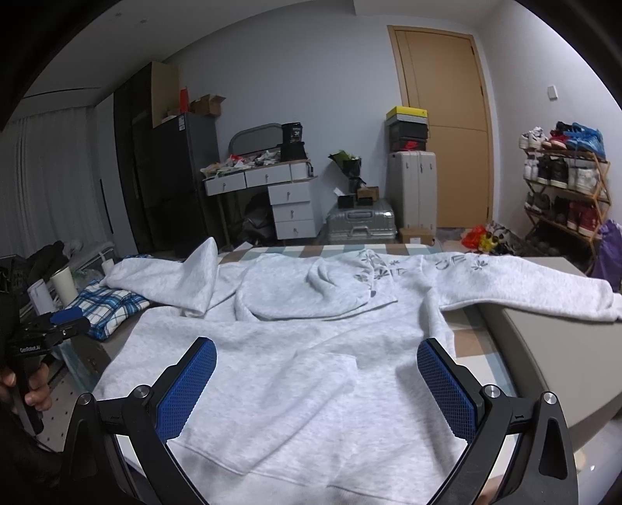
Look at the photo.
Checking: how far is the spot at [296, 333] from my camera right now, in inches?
11
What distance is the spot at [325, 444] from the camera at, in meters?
0.18
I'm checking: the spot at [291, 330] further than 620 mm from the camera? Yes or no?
No
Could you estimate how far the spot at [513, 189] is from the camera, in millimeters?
1404
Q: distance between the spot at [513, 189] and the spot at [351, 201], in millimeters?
1389
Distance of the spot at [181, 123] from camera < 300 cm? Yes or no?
Yes
